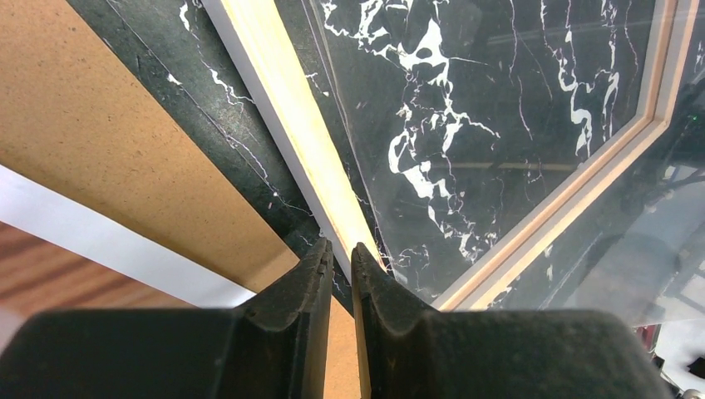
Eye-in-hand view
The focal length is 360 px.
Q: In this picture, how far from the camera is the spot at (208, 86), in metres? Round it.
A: 0.12 m
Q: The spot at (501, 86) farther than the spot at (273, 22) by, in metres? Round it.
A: 0.09 m
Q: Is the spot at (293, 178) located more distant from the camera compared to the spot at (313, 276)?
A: yes
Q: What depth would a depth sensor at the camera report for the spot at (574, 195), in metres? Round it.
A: 0.30 m
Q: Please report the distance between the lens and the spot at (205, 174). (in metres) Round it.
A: 0.13 m
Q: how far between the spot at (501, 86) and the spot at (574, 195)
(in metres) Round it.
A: 0.14 m
